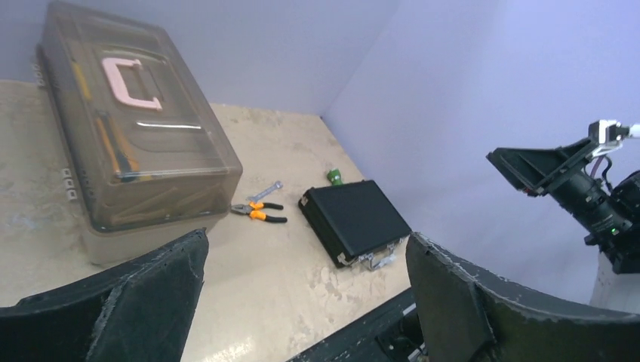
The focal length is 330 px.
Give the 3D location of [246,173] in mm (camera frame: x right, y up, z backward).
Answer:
(-200, 27, -825)

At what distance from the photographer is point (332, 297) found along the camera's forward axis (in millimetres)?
711

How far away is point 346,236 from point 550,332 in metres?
0.723

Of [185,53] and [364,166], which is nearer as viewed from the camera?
[185,53]

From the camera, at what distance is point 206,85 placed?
0.882 metres

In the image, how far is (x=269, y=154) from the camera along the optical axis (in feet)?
3.040

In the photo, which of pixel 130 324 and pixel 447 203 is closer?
pixel 130 324

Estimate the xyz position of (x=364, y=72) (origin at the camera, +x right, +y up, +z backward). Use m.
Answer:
(0.140, 0.391, -1.139)

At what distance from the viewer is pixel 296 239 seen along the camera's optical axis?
2.523 ft

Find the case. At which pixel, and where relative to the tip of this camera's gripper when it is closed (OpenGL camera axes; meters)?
(355, 219), offset (0.085, -0.068, -0.686)

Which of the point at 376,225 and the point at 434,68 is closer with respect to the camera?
the point at 376,225

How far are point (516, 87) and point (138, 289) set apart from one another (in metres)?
0.952

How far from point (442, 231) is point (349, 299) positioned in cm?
41.5

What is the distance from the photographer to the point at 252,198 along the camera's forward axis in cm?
77.8

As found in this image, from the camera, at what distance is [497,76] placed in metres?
0.850

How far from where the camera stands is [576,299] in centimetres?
76.8

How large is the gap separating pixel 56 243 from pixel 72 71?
258 millimetres

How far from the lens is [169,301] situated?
10.8 centimetres
